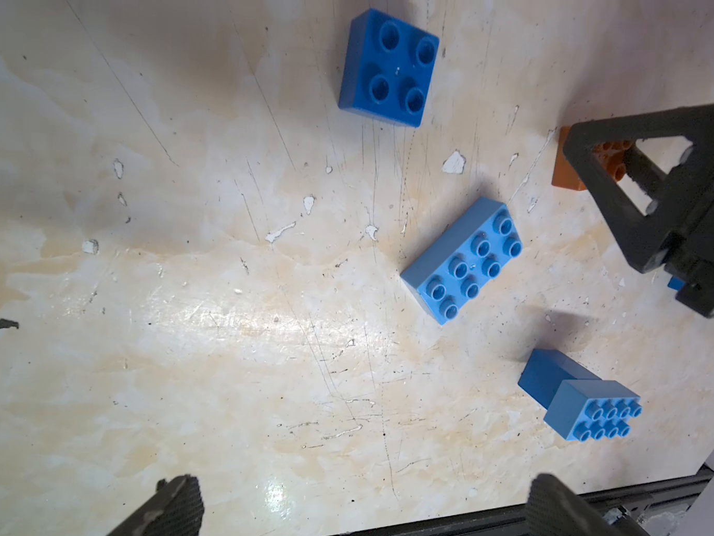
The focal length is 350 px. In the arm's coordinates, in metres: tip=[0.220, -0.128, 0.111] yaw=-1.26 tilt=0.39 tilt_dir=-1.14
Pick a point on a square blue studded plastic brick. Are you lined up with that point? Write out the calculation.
Square blue studded plastic brick: at (392, 50)
Spot straight below the gripper: (284, 324)
Error right in the image ≈ 0.045 m
Error up in the image ≈ 0.111 m
Image right, in the arm's axes = (cos(yaw), sin(yaw)) = (cos(-1.26), sin(-1.26)) = (0.306, -0.952)
Image up, in the arm's axes = (-sin(yaw), cos(yaw)) = (0.952, 0.306)
Move = error right × image right + error up × image up = 0.045 × (0.306, -0.952) + 0.111 × (0.952, 0.306) = (0.119, -0.009) m
New position = tip + move = (0.220, -0.128) + (0.119, -0.009) = (0.339, -0.137) m
Length of the move = √(0.119² + (-0.009)²) = 0.119 m
Lined up (within 0.02 m)? 0.119 ≥ 0.02, so no
